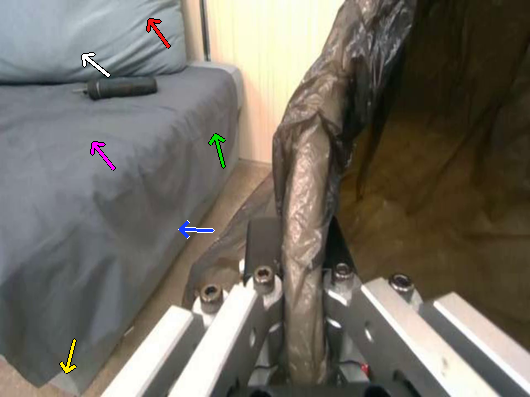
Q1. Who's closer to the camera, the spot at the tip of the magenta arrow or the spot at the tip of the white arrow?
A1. the spot at the tip of the magenta arrow

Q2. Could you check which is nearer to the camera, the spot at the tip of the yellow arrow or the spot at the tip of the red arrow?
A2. the spot at the tip of the yellow arrow

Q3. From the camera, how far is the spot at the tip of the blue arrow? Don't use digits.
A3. sixty-two centimetres

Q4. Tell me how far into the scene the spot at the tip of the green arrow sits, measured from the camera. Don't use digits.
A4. seventy-five centimetres

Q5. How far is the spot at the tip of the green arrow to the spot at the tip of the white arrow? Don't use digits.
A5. forty-one centimetres

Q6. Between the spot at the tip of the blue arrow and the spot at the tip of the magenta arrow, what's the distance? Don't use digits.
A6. twenty-two centimetres

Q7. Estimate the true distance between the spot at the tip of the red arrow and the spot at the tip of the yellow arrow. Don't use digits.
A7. seventy centimetres

